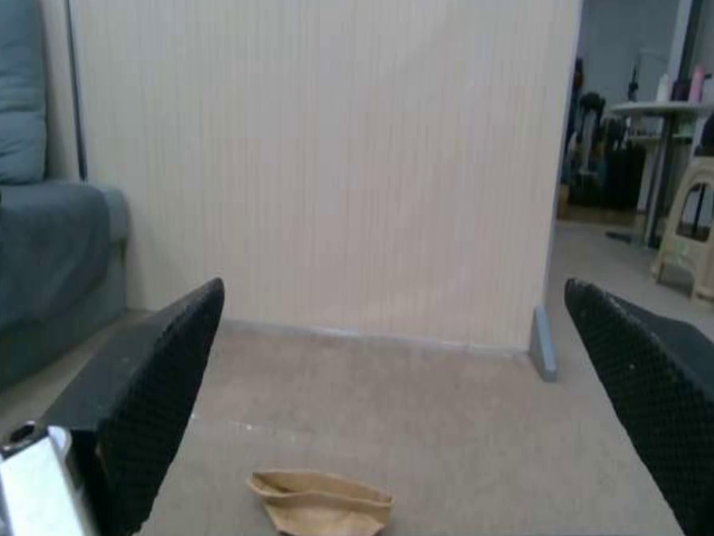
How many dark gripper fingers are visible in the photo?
Two dark gripper fingers are visible.
Give me the range from the camera to the spot at (623, 74). I need it in meters. Number only.
5.435
The folded tan paper at pixel (321, 502) or the spot at (30, 315), farther from camera?
spot at (30, 315)
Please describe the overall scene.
A pale, vertically striped partition stands on a beige floor, with blue-grey upholstered seating to its left. A tan folded item lies on the floor in the foreground between two dark, textured gripper fingers. Beyond the partition on the right, a round table and a beige plastic stool can be seen.
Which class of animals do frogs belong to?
Frogs belong to the amphibians.
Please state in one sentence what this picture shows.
The picture shows an indoor floor with a tan folded item lying in front of a pale partition, viewed between two dark gripper fingers.
